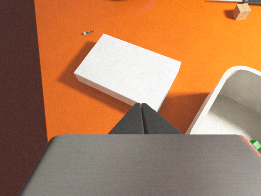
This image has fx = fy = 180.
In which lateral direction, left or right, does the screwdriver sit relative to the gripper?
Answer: Right
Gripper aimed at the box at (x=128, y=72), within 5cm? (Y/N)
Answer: Y
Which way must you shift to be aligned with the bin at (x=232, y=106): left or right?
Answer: Right
